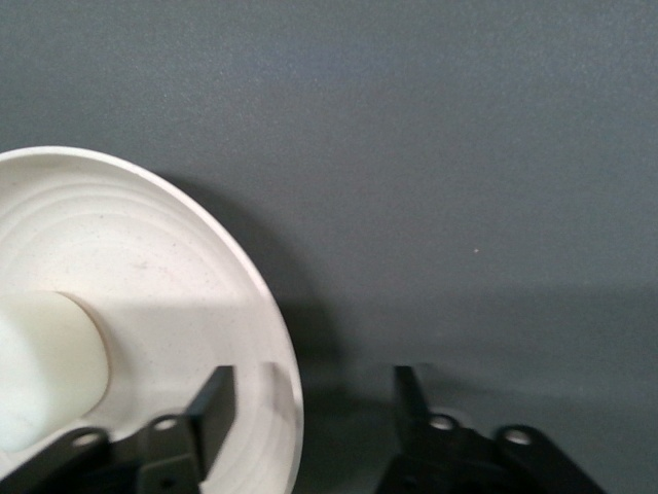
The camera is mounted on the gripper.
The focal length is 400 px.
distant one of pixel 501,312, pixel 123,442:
pixel 501,312
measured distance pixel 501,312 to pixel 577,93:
8.2 cm
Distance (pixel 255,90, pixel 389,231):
7.6 cm
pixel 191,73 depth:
16.0 cm
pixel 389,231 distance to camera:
15.5 cm
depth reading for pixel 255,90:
15.6 cm
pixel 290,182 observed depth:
15.9 cm
